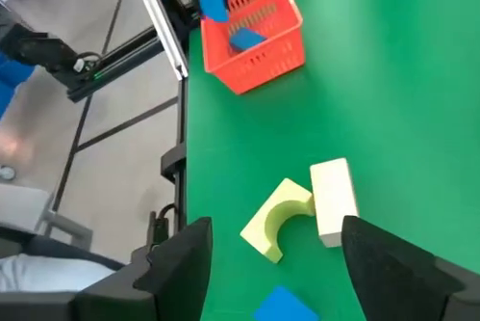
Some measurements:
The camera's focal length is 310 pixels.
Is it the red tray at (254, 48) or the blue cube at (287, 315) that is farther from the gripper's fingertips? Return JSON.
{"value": "red tray"}
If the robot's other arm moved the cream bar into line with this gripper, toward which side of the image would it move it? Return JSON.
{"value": "left"}
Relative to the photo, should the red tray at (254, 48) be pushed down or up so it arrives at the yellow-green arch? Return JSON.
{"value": "down"}
